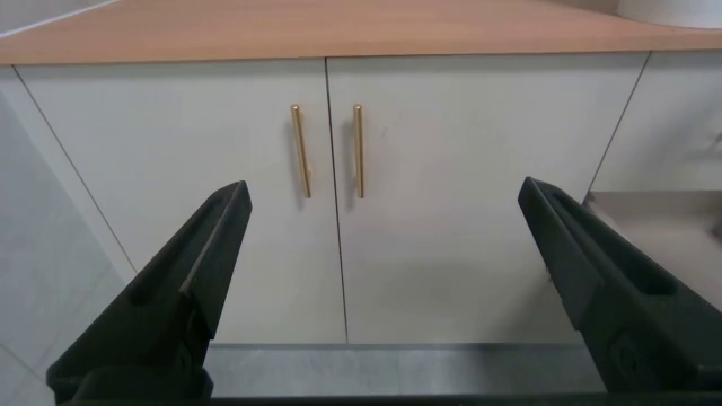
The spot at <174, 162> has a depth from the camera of 565mm.
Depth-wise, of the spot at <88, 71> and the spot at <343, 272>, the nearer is the spot at <88, 71>.
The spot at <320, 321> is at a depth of 823mm.
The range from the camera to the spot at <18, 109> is 524mm.
